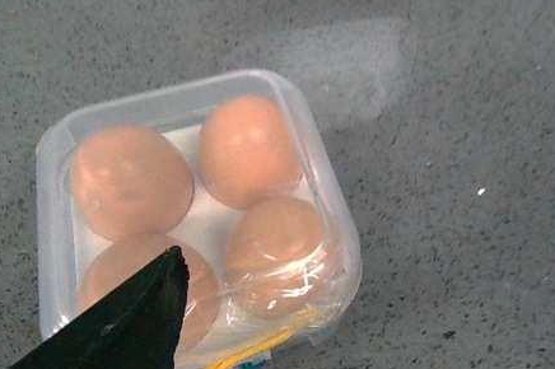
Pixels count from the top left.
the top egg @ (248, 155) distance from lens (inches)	7.2
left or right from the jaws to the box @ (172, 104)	left
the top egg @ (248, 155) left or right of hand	left
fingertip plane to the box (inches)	3.9
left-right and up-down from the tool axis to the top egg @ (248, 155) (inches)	left by 1.7, down by 0.8
